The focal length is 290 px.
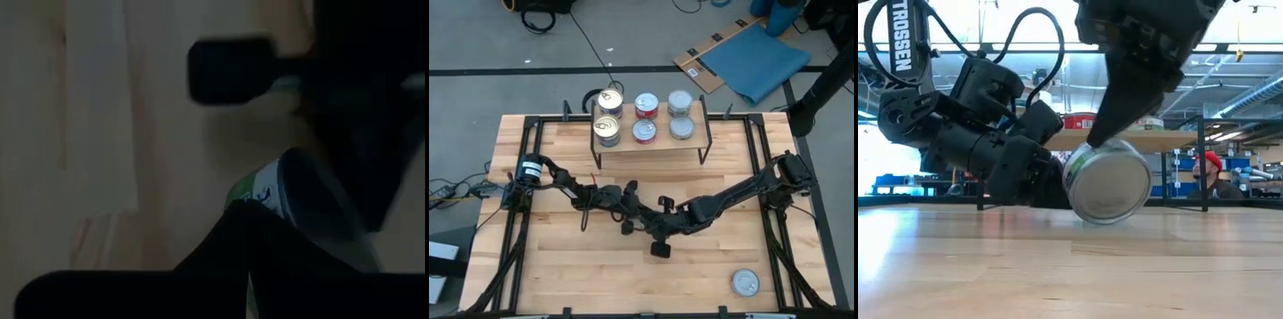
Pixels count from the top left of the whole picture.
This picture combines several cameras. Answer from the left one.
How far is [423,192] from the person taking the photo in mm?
177

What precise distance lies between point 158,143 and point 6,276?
0.393 ft

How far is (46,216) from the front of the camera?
179 millimetres

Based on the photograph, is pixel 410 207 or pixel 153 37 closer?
pixel 410 207

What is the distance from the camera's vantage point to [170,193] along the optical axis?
0.592 ft

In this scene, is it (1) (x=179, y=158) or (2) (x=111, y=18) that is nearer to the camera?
(1) (x=179, y=158)

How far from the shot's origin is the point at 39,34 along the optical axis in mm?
209

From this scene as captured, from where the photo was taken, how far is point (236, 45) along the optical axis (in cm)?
13.4

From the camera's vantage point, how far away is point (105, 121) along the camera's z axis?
0.193 meters

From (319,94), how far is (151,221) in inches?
4.69

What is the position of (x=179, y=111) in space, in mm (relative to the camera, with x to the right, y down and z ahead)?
(-22, -32, 193)

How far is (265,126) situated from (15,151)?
0.165 meters

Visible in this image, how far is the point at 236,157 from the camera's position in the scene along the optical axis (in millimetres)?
185

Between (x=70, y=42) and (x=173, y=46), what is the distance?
7.4 centimetres

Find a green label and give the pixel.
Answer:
[262, 197]

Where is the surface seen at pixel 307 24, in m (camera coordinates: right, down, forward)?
(0.068, -0.098, 0.206)

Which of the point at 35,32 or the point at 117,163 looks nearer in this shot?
the point at 117,163

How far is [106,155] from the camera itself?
18.7 centimetres
